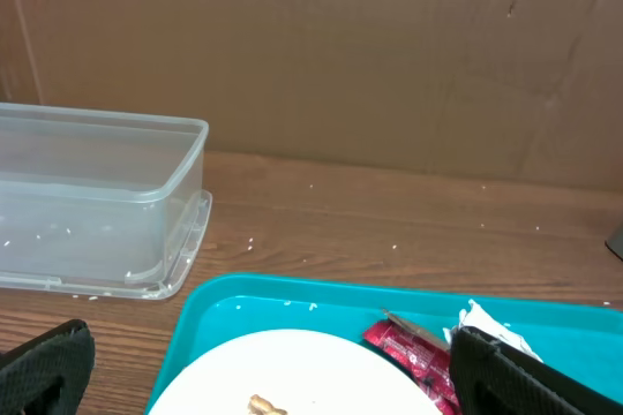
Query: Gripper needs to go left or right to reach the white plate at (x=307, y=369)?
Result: right
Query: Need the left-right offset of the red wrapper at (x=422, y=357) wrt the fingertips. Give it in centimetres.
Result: right: 11
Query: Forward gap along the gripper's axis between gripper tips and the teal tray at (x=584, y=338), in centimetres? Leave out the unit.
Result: 17
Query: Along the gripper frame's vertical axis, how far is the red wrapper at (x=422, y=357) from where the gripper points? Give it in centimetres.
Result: down: 15
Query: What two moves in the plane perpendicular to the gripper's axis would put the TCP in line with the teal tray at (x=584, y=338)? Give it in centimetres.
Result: right: 27 / down: 17
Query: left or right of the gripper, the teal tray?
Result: right
